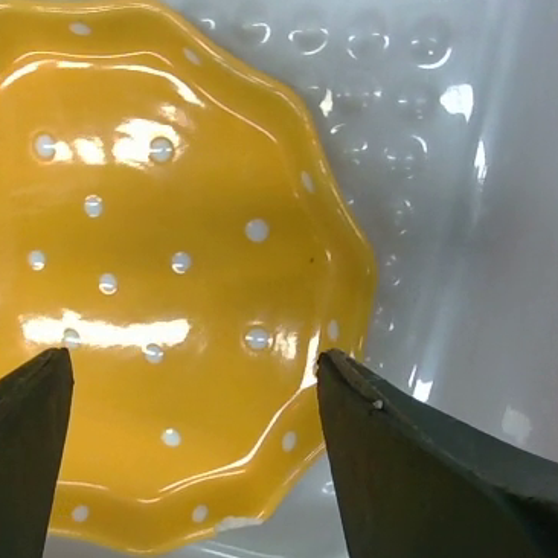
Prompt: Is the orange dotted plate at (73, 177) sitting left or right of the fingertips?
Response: left

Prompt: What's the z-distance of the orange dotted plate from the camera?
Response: about 20.4 centimetres

